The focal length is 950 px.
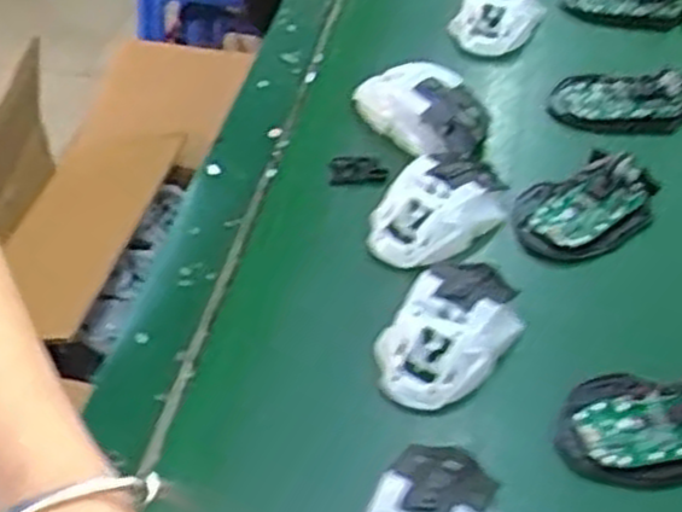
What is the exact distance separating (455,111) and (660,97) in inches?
6.52

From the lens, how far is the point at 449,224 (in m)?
0.634

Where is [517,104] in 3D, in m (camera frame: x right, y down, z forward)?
(0.140, -0.121, 0.761)

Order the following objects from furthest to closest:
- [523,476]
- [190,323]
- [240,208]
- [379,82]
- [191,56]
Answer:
1. [191,56]
2. [379,82]
3. [240,208]
4. [190,323]
5. [523,476]

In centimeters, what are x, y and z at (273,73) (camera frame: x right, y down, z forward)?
(-5.6, -15.2, 79.1)

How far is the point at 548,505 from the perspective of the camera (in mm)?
515

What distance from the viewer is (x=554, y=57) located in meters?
0.796

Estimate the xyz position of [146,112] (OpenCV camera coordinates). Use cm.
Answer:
(-38.2, -28.1, 186.8)

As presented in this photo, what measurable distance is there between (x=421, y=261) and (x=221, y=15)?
1.231 m

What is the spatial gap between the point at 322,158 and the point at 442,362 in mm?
214

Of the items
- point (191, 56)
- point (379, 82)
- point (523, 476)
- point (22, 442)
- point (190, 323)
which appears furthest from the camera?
point (191, 56)

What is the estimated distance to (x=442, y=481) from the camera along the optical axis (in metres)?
0.496

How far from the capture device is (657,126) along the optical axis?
733mm

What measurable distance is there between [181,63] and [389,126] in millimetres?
1166

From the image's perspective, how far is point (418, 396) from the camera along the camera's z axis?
0.558 m

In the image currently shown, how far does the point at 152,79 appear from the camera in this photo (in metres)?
1.845

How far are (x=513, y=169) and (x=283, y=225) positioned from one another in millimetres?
174

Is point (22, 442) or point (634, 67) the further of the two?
point (634, 67)

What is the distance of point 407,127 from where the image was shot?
0.704 metres

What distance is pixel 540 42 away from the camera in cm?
81.3

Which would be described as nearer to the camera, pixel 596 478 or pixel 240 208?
pixel 596 478

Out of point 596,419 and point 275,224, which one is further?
point 275,224

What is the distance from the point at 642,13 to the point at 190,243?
1.509 feet
